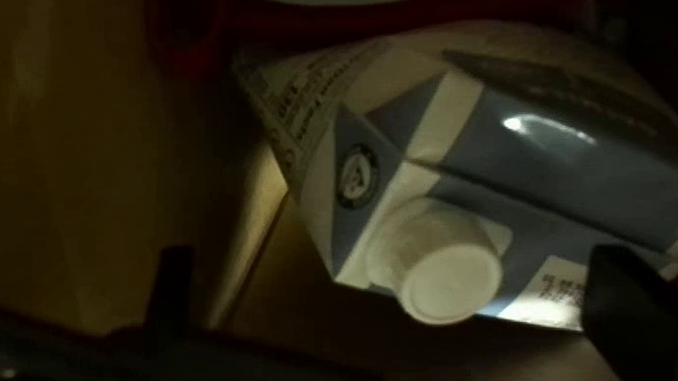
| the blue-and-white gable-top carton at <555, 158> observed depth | 7.0 inches |
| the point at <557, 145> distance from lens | 6.9 inches |
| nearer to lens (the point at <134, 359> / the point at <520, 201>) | the point at <134, 359> |
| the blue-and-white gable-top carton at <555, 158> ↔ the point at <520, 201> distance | 0.5 inches |
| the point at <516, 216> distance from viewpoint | 7.2 inches |
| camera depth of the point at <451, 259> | 6.6 inches |
